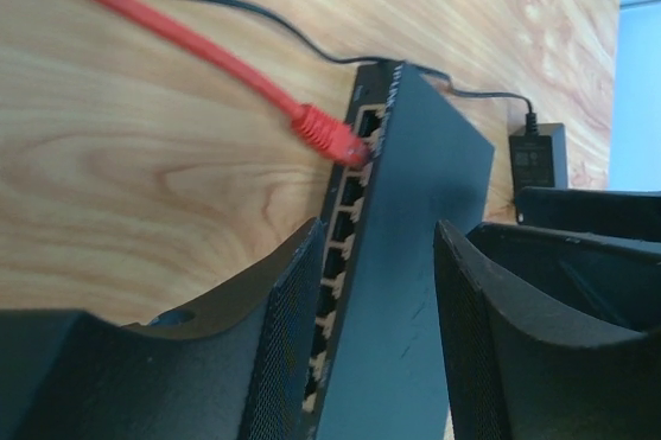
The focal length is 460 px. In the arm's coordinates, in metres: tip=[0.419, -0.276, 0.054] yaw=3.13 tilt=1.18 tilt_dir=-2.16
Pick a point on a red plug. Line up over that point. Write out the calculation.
Red plug: pixel (334, 139)
Going straight down, the gripper lands at: (285, 227)
Error right in the picture ≈ 0.007 m
Error up in the picture ≈ 0.032 m
Picture right, in the arm's axes = (cos(yaw), sin(yaw)) = (cos(3.13), sin(3.13)) = (-1.000, 0.012)
Picture up, in the arm's axes = (-sin(yaw), cos(yaw)) = (-0.012, -1.000)
Move = error right × picture right + error up × picture up = 0.007 × (-1.000, 0.012) + 0.032 × (-0.012, -1.000) = (-0.007, -0.032) m
Goal = tip + move = (0.419, -0.276) + (-0.007, -0.032) = (0.412, -0.308) m
Length of the move = √((-0.007)² + (-0.032)²) = 0.033 m
Lined up already (within 0.02 m)? 0.033 ≥ 0.02, so no
